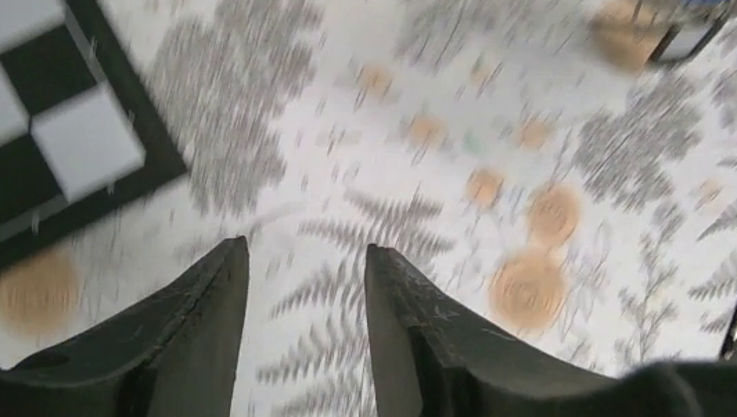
Point (680, 193) lies at roughly 33 cm from the camera.
A string stretched from point (385, 186) to point (579, 334) would measure 13 cm.
Point (574, 180) is at a depth of 32 cm.
The distance separating point (306, 291) and point (635, 305) is roughly 17 cm.
Measured from the camera, point (707, 61) sits behind point (306, 291) by 5 cm.
Judging by eye, point (385, 186) is 30 cm from the camera.
